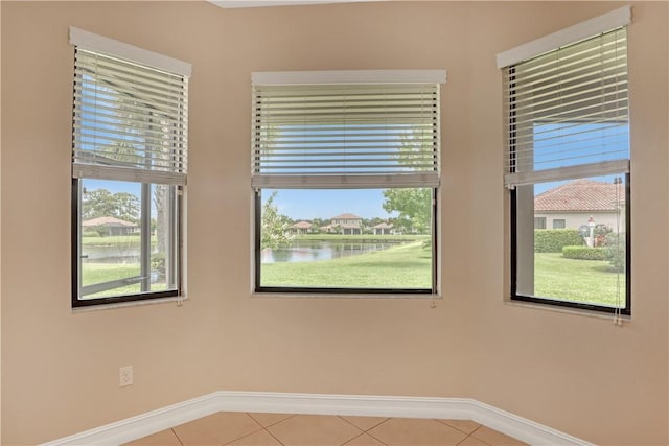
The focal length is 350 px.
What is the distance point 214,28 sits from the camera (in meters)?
2.25

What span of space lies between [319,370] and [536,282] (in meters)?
1.44

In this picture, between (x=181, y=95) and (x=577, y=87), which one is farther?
(x=181, y=95)

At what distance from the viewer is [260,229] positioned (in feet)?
7.72

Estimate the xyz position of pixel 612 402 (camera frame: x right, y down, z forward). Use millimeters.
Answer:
(1364, 884, 1696)

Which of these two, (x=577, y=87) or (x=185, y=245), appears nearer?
(x=577, y=87)

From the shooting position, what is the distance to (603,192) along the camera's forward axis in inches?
70.3

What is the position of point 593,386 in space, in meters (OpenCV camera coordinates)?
(1.32, 0.83, 1.75)

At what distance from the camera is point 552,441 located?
1.87 meters

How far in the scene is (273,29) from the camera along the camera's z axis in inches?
89.2

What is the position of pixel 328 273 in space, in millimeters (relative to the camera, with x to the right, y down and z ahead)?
(-39, 340, 2338)

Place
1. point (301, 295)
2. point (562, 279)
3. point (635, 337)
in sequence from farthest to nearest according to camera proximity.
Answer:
point (301, 295) > point (562, 279) > point (635, 337)

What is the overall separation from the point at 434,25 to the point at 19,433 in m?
3.23

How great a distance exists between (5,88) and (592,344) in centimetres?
319

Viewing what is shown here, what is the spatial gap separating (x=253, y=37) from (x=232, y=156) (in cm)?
80

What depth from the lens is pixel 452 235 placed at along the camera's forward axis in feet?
7.18

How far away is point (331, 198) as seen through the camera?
2340 mm

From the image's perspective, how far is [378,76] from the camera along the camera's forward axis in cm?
221

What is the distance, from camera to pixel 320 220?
235 cm

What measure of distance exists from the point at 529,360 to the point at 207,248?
80.8 inches

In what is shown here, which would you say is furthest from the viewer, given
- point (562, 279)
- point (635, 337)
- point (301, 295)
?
point (301, 295)

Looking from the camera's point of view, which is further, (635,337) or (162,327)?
(162,327)

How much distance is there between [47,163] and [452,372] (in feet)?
8.48
